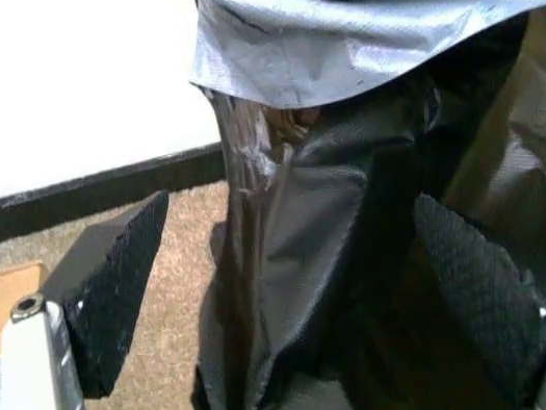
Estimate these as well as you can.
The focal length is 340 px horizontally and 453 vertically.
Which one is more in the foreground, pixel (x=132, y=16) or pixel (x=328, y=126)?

Pixel (x=328, y=126)

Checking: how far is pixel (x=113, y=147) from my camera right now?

About 405 millimetres

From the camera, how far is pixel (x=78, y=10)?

About 298 millimetres

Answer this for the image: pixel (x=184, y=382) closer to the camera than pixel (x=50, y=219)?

Yes

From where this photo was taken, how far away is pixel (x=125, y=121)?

About 386 millimetres

